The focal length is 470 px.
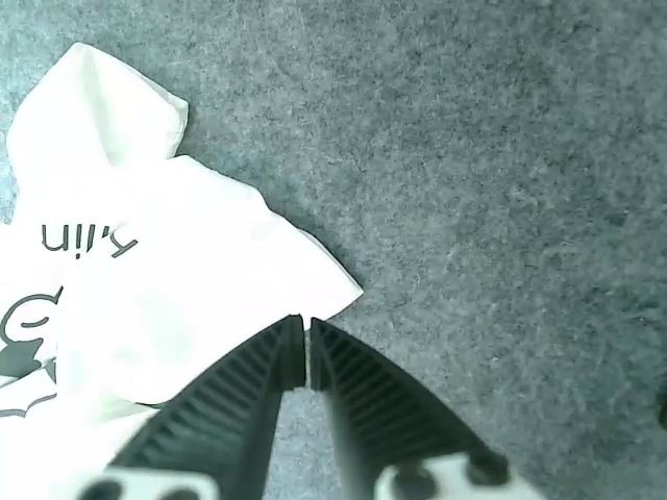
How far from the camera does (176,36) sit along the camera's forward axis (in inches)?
7.13

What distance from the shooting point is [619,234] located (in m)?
0.210

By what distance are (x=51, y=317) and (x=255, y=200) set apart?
94 millimetres

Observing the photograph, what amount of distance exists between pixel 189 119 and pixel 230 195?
37 millimetres

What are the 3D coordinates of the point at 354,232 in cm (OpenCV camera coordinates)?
(1.3, -0.6, 20.5)

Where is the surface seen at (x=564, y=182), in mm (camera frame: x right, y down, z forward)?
(101, -27, 200)

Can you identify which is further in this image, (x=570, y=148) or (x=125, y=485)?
(x=570, y=148)

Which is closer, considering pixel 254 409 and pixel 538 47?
pixel 254 409

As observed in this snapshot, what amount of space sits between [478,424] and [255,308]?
0.128m

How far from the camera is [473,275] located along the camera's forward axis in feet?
0.694

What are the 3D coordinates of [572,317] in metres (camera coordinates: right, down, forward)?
(0.115, 0.033, 0.221)

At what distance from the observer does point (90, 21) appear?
180 mm

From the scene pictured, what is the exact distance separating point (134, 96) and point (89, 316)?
8.6cm

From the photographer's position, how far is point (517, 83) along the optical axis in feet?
0.608

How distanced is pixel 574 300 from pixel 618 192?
0.052 m

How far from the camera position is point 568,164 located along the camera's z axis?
198mm

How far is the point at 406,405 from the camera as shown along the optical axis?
0.319 feet

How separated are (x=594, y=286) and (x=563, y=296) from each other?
15mm

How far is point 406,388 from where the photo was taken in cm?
10.3

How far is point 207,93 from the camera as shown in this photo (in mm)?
187
